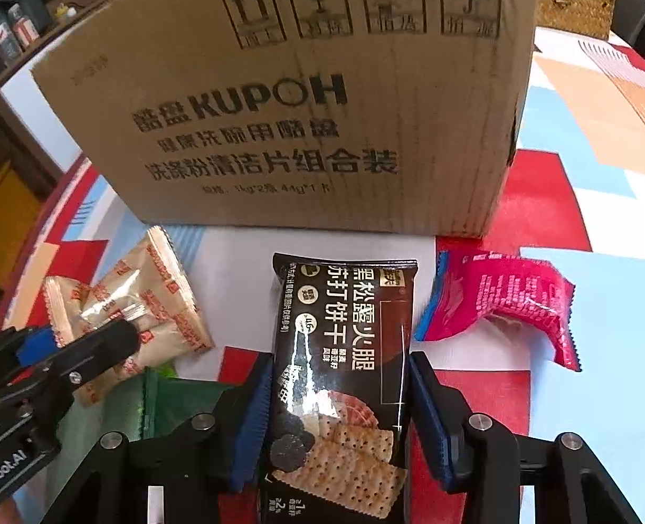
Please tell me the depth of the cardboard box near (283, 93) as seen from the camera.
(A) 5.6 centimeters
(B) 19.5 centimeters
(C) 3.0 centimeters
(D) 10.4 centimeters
(D) 10.4 centimeters
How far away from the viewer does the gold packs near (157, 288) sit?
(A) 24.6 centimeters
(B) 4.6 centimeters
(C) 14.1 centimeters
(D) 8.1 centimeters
(C) 14.1 centimeters
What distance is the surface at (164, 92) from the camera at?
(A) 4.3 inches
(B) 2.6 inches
(A) 4.3 inches
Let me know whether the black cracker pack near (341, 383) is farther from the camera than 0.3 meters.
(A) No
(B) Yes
(A) No
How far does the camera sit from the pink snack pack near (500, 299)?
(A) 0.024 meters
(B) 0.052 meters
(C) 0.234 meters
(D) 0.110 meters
(D) 0.110 meters
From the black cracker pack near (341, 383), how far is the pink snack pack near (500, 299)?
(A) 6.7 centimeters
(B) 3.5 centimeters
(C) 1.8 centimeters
(A) 6.7 centimeters
